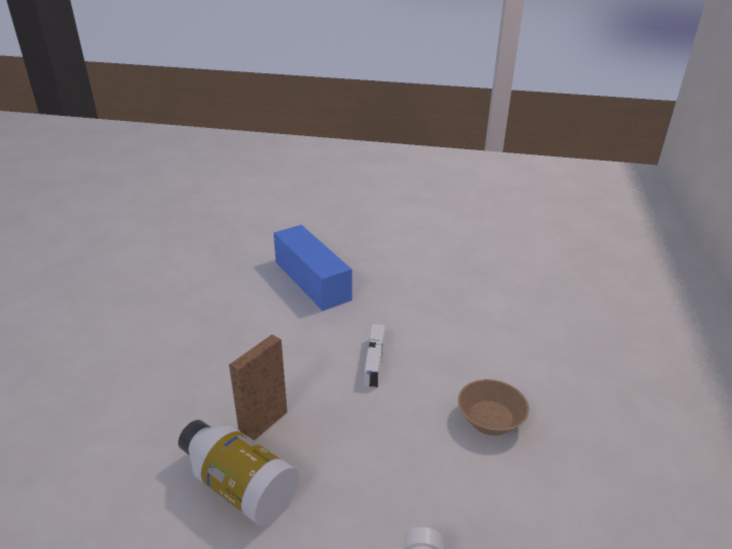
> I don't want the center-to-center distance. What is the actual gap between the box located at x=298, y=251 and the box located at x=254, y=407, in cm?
16.4 cm
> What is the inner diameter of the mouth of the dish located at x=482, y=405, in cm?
6.4 cm
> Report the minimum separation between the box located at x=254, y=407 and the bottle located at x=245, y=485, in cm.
1.1 cm
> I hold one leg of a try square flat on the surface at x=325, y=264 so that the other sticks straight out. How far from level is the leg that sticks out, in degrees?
90 deg
